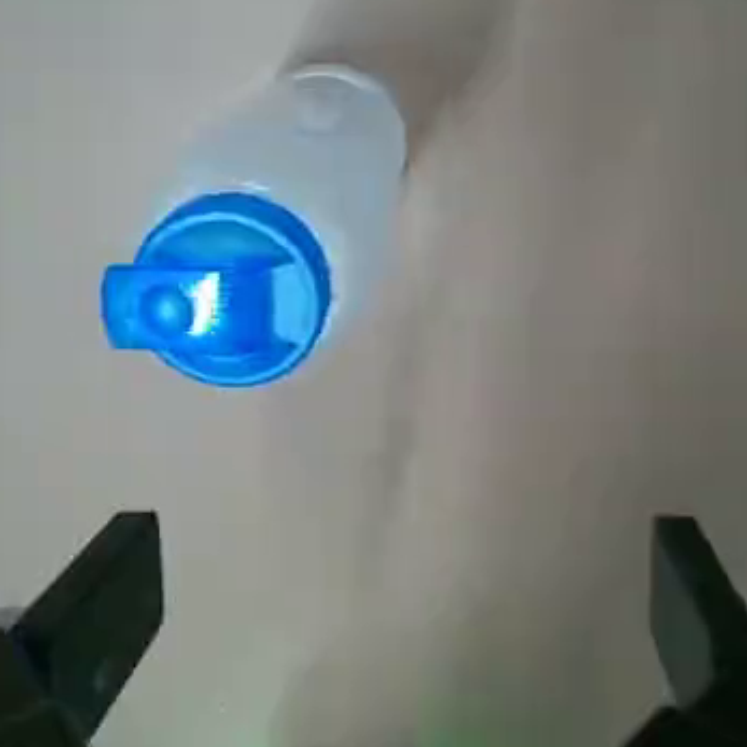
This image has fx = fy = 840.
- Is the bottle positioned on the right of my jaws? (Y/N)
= N
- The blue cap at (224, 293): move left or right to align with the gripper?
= right
